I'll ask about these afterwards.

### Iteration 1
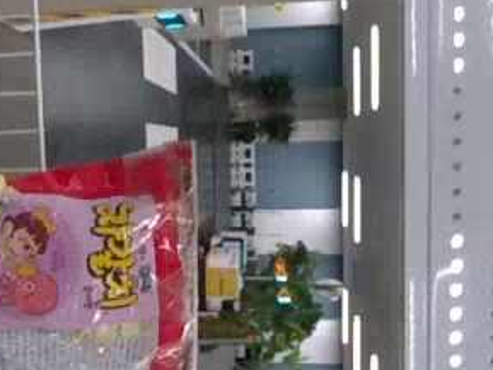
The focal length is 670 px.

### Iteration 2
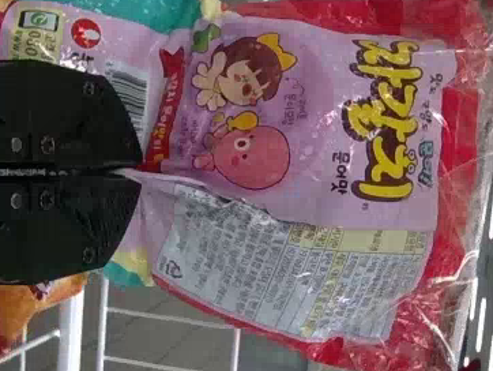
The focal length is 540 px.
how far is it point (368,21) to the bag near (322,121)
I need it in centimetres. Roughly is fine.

6 centimetres

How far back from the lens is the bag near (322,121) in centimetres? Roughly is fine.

18 centimetres

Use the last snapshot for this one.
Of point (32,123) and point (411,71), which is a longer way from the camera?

point (411,71)

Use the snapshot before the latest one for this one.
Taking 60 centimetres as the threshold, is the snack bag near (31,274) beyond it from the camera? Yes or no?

no

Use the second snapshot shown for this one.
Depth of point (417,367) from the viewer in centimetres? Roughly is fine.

22 centimetres

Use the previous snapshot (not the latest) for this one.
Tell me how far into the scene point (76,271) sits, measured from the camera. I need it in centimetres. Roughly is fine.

39 centimetres

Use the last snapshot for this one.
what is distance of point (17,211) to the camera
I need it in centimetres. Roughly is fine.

14 centimetres

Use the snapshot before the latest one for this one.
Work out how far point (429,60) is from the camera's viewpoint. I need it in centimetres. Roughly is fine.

44 centimetres

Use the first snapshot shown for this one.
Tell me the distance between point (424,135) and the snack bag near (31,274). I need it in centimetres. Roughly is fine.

26 centimetres

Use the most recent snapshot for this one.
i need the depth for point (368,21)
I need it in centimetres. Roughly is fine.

21 centimetres

